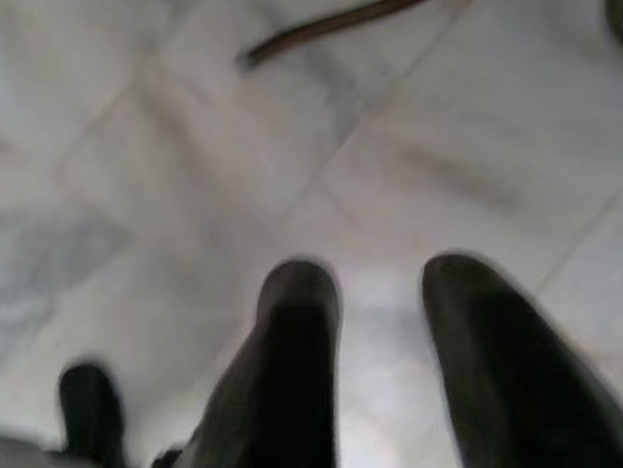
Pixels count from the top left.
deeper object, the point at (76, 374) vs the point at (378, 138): the point at (378, 138)
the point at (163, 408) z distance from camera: 62.2 centimetres
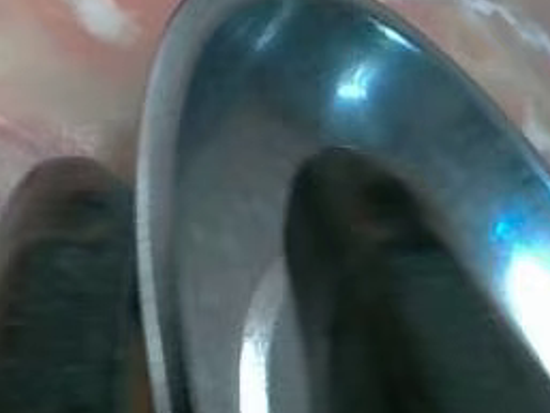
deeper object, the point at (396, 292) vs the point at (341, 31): the point at (341, 31)
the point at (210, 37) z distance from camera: 15.9 centimetres
